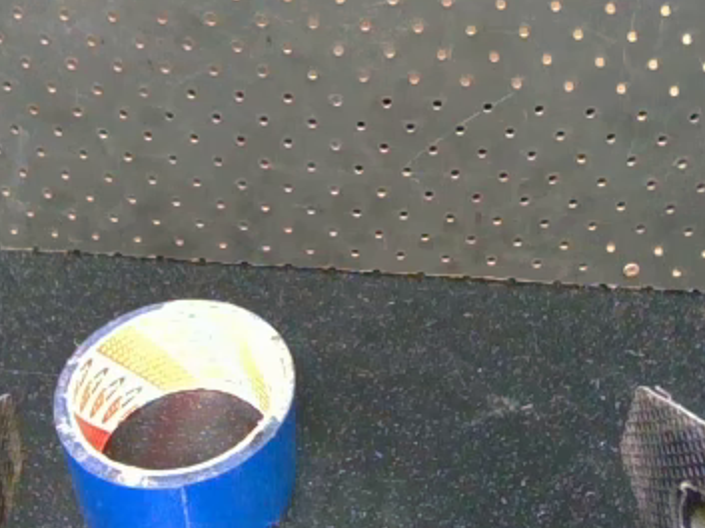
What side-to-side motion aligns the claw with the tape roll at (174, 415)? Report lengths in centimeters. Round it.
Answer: left: 7
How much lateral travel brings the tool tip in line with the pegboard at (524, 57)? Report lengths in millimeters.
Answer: right: 93
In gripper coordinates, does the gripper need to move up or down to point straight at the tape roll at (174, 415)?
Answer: down
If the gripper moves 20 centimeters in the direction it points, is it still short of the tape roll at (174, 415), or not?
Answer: no
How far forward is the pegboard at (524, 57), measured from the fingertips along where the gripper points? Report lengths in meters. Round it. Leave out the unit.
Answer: 0.24
